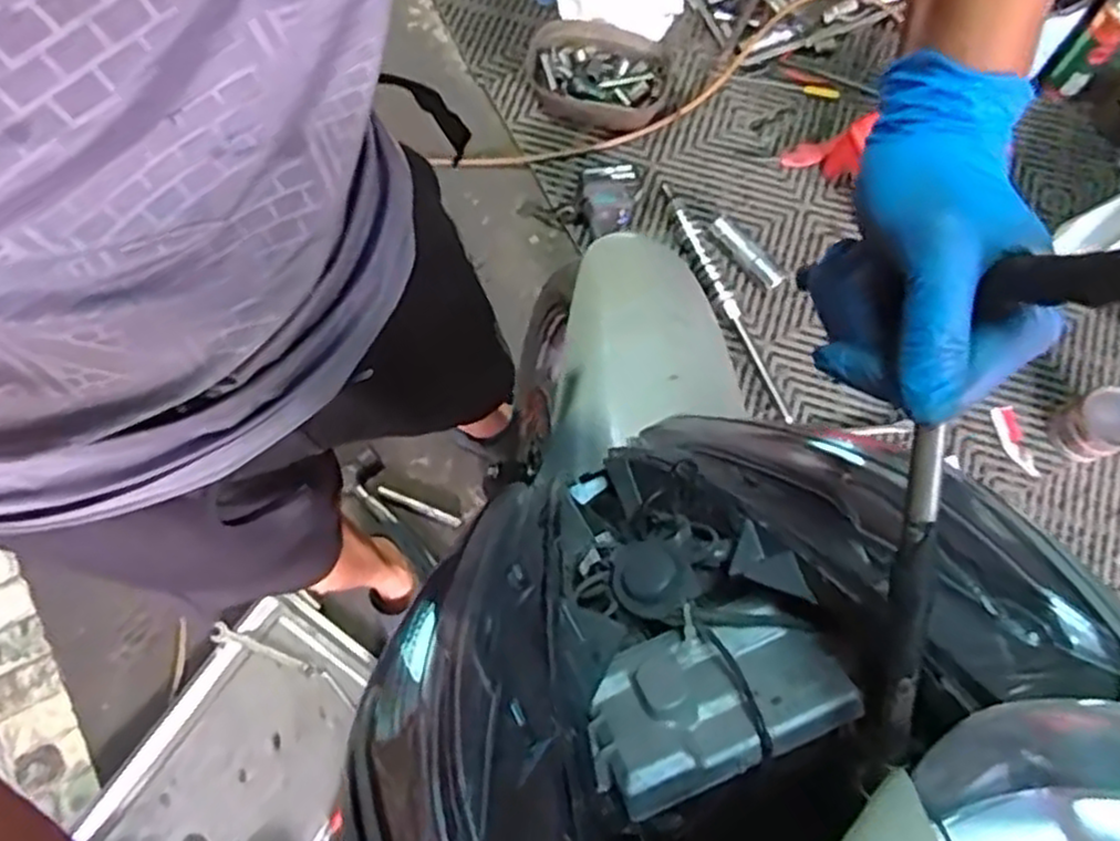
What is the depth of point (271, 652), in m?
1.236
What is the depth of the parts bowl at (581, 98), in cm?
151.2
